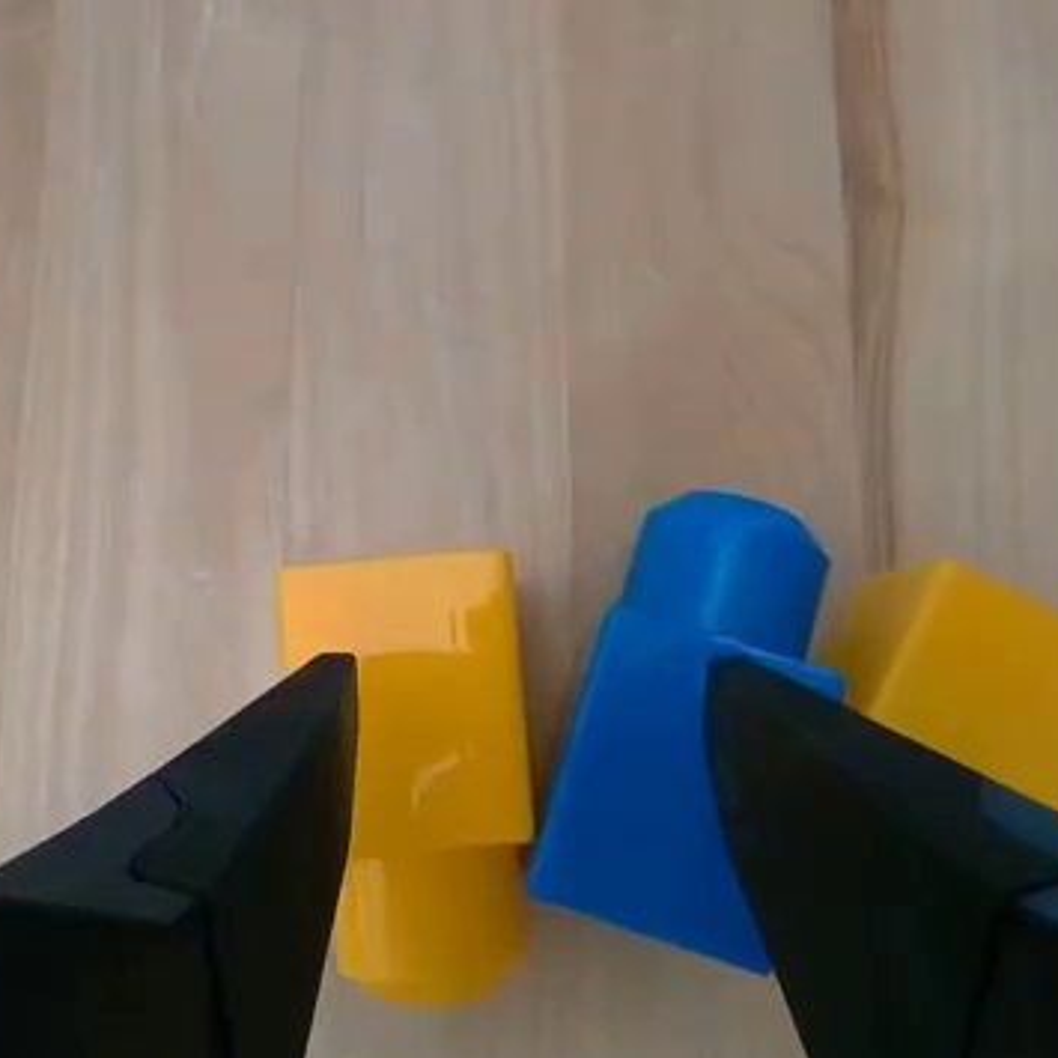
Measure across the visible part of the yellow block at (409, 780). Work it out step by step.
Physical size ≈ 5.6 cm
Edges: (391, 559), (429, 1002)
Size in the image = √((429 - 391)² + (1002 - 559)²) = 445 px
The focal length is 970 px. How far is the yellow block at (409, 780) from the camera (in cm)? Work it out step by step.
Depth = focal length × physical size / size in the image = 970 × 5.6 / 445 = 12.2 cm
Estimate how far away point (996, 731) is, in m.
0.117
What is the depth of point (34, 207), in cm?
17.0
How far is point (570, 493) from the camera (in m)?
0.156
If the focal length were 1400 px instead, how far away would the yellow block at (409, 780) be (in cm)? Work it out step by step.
Depth = focal length × physical size / size in the image = 1400 × 5.6 / 445 = 17.6 cm
